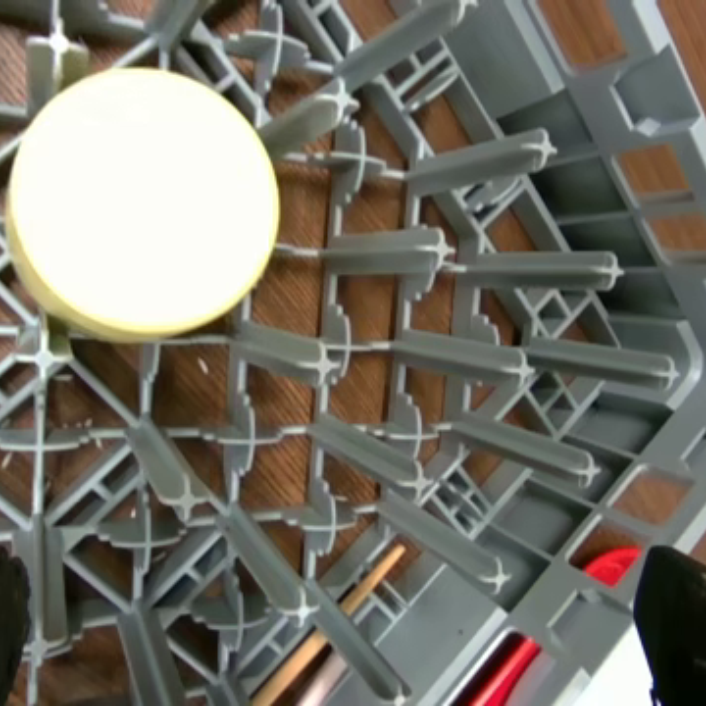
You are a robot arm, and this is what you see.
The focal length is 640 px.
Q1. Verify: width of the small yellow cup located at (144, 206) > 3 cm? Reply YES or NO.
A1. YES

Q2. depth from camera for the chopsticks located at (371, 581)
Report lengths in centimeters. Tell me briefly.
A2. I'd say 29.0 cm.

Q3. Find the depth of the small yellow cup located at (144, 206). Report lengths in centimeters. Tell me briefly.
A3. 13.5 cm from the camera.

